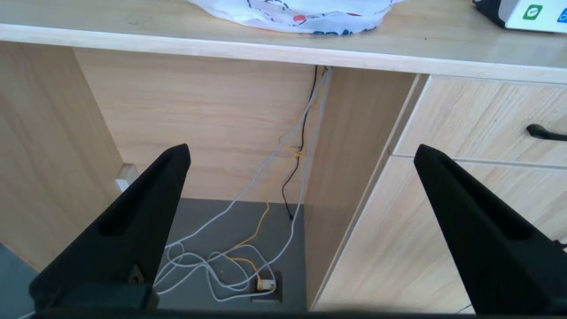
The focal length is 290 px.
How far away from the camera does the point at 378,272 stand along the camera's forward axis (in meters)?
0.711

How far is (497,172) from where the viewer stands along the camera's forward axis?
0.379 metres

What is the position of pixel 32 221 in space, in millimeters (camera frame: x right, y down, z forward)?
(-654, 139, 768)

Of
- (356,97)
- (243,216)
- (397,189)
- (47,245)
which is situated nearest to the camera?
(397,189)

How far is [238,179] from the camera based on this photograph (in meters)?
1.236

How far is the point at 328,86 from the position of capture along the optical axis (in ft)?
2.888

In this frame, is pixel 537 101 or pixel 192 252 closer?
pixel 537 101

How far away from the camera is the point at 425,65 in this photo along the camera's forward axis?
0.952 feet

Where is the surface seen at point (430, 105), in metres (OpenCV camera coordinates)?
(0.185, -0.078, 0.375)

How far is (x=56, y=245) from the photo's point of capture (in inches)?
33.44

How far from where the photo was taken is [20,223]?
0.737 m

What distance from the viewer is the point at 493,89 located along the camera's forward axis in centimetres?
34.3

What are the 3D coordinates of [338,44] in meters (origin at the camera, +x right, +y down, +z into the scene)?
(0.051, -0.115, 0.279)

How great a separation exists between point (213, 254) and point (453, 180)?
117.4 centimetres

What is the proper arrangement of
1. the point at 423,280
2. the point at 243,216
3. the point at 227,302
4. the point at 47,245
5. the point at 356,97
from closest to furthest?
1. the point at 356,97
2. the point at 423,280
3. the point at 47,245
4. the point at 227,302
5. the point at 243,216

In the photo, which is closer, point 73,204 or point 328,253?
point 328,253

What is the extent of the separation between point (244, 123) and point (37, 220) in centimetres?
63.9

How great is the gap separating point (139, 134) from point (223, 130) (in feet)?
1.030

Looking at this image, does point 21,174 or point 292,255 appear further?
point 292,255

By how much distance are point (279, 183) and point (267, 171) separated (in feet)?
0.280

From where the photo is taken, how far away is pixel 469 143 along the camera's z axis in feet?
1.320

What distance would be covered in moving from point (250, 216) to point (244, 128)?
425mm

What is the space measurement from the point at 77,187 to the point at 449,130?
3.312 ft
